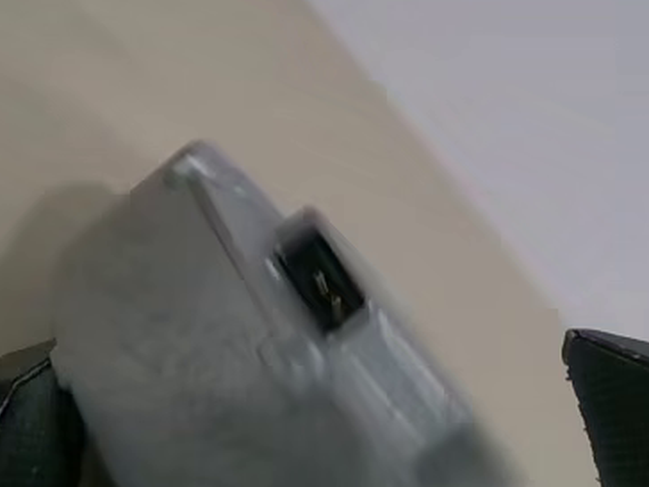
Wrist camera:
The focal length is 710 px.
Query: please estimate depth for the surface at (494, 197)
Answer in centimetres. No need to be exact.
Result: 62
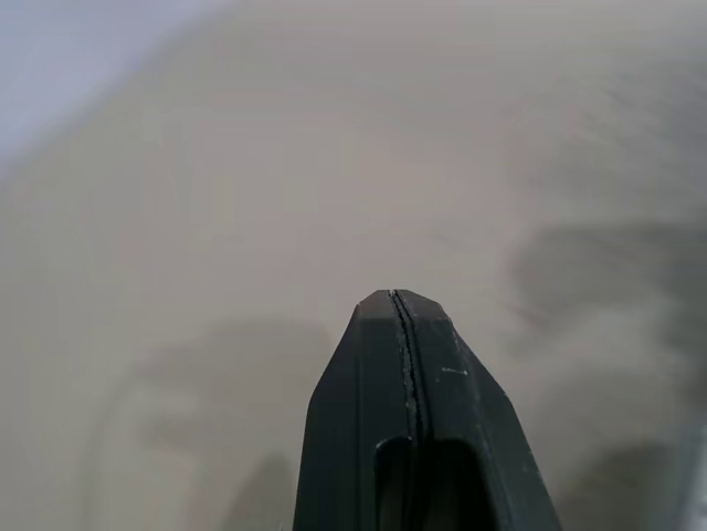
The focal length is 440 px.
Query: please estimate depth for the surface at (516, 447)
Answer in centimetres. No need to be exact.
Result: 6
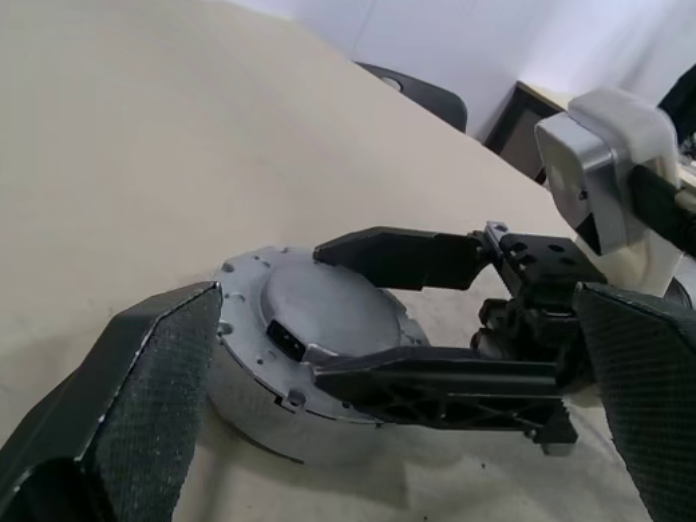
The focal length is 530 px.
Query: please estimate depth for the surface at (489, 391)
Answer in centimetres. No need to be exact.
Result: 16
